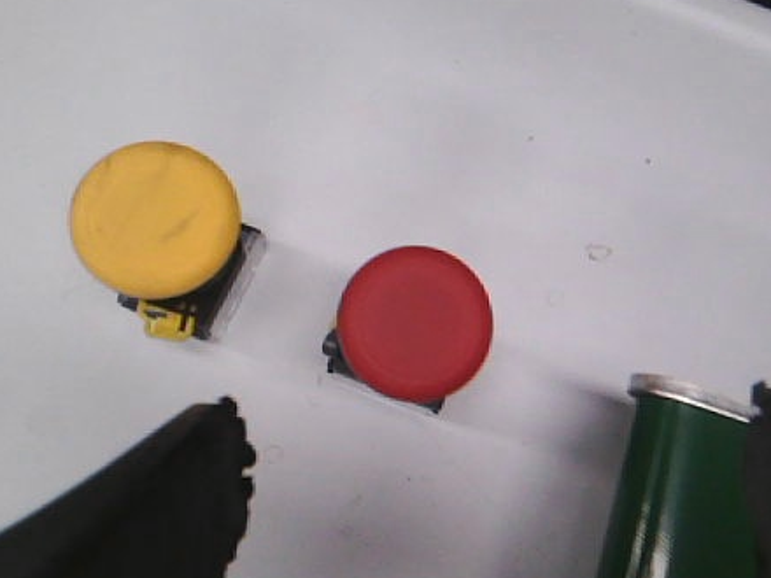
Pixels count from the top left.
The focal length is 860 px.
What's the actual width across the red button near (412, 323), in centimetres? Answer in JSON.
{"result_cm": 3.9}
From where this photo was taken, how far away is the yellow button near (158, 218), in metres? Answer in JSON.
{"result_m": 0.206}
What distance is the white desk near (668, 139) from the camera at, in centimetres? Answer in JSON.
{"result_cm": 32.0}
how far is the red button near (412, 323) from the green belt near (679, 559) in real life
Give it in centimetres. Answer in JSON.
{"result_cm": 8.9}
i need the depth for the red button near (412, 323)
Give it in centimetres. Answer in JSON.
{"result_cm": 21.1}
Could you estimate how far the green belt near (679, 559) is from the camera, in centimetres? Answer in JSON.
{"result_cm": 21.7}
